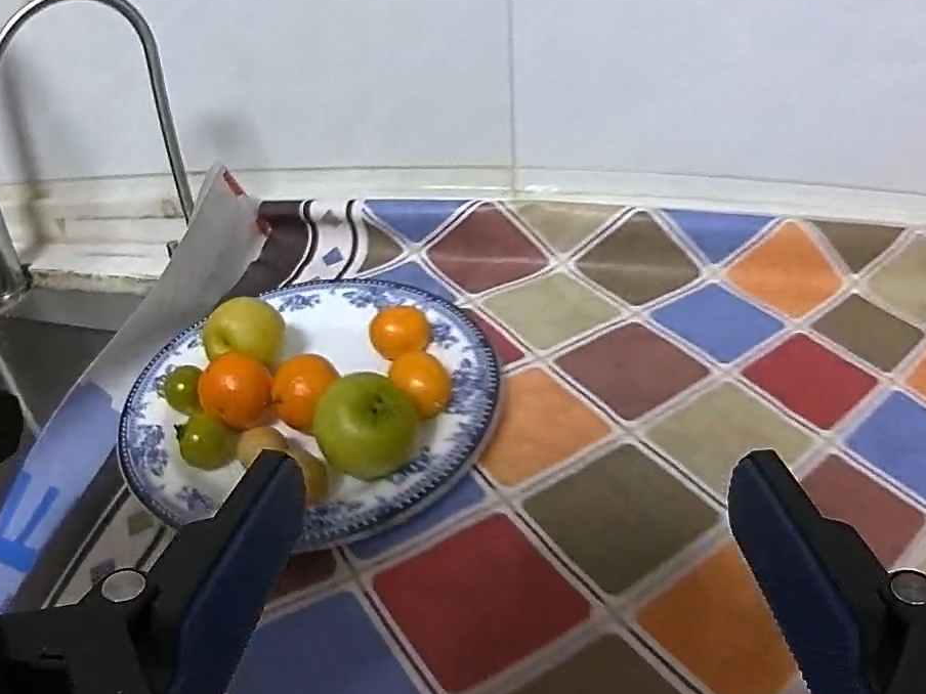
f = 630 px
Query: For this image, determine the depth of the plate.
A: 0.722 metres
B: 0.397 metres
C: 0.219 metres
Result: B
Query: how wide the green apple at 368,423 is?
A: 0.034 metres
B: 0.016 metres
C: 0.049 metres
D: 0.023 metres
Result: C
Query: Looking at this photo, what's the depth of the orange at 305,377?
A: 0.299 metres
B: 0.467 metres
Result: A
Query: Report the depth value at the green apple at 368,423.
A: 0.128 metres
B: 0.029 metres
C: 0.061 metres
D: 0.269 metres
Result: D
Query: Determine the distance from the green apple at 368,423 to the plate at 329,316.
A: 0.249 metres
B: 0.146 metres
Result: B
